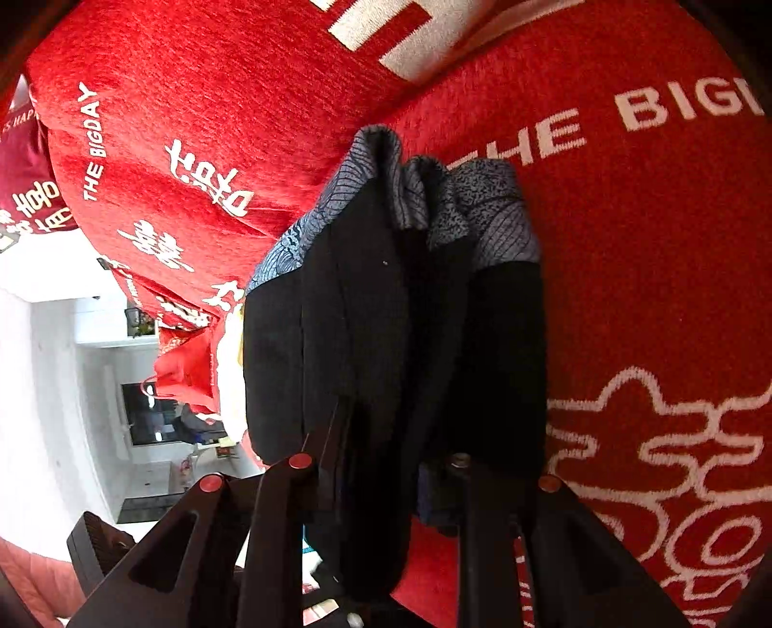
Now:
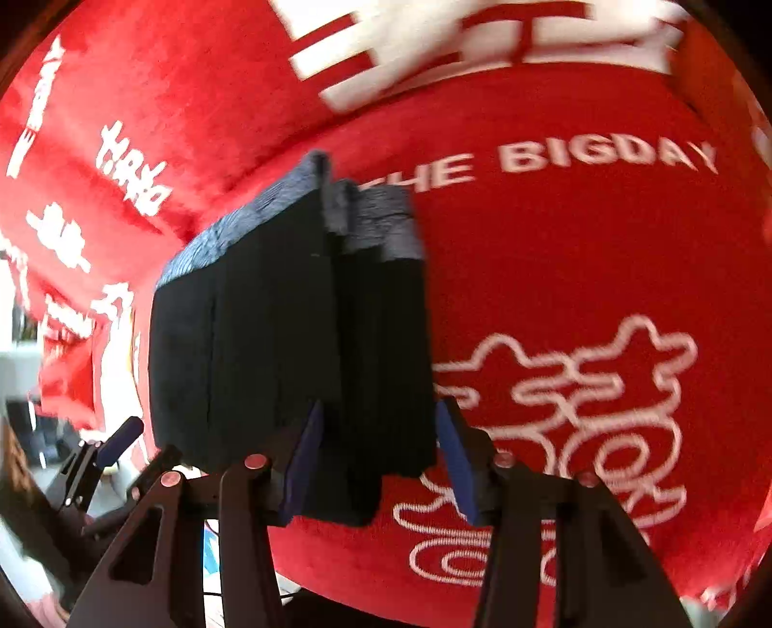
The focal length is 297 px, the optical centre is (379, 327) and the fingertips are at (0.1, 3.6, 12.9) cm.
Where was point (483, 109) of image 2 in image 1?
[581, 52]
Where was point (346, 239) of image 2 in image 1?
[429, 233]
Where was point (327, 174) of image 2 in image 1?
[393, 155]
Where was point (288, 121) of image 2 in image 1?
[355, 101]
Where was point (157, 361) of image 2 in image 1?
[250, 366]
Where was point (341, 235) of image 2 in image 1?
[421, 229]
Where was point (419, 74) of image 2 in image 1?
[489, 22]
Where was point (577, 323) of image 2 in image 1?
[726, 358]
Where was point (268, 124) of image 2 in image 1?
[334, 108]
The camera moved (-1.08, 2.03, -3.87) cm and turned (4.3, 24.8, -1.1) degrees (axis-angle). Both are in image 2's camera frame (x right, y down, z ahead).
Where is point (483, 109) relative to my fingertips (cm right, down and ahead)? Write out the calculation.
Match in image 1: (581, 52)
Lens distortion: too large to triangulate
Depth by eye ≈ 17.2 cm
Right of the camera ≈ 8.0 cm
Down from the camera ≈ -16.7 cm
Offset = (right, down, depth) - fingertips = (8.0, -16.7, 17.2) - (0.1, 3.6, 12.9) = (7.9, -20.3, 4.3) cm
Is that point where the fingertips would close? no
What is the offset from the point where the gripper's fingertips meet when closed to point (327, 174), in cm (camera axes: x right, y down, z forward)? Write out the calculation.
Match in image 1: (393, 155)
Lens distortion: too large to triangulate
Depth by eye ≈ 14.3 cm
Right of the camera ≈ -2.8 cm
Down from the camera ≈ -8.3 cm
Offset = (right, down, depth) - fingertips = (-2.8, -8.3, 14.3) - (0.1, 3.6, 12.9) = (-2.9, -11.9, 1.4) cm
Is that point where the fingertips would close? no
